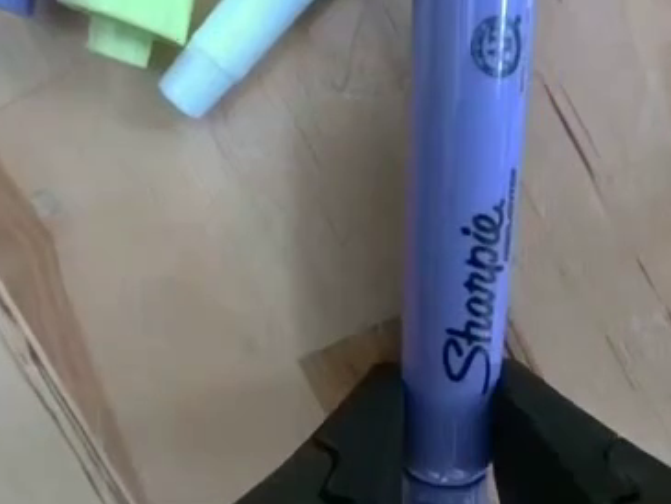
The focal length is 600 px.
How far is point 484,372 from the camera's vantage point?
0.268ft

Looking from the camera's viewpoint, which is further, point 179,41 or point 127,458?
point 127,458

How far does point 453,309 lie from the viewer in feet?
0.261

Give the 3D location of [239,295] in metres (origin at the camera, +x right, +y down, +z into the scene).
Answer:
(-0.015, 0.007, 0.097)

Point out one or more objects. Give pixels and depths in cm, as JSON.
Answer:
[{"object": "purple Sharpie highlighter", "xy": [458, 171], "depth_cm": 7.5}, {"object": "white-tipped pen", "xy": [245, 35], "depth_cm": 8.4}]

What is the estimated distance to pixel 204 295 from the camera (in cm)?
9.8

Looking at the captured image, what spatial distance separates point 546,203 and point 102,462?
8.7cm

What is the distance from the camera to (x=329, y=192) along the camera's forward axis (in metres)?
0.092

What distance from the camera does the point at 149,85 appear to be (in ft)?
0.303

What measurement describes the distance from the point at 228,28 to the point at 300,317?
43mm

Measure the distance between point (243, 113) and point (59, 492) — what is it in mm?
75

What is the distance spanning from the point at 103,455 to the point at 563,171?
0.297 feet

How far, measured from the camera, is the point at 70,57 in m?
0.093

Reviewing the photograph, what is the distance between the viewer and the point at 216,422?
4.02 inches

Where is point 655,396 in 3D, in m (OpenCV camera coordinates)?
(0.052, 0.024, 0.092)

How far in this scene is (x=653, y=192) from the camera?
0.281 feet

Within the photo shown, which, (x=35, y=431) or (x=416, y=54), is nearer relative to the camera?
(x=416, y=54)
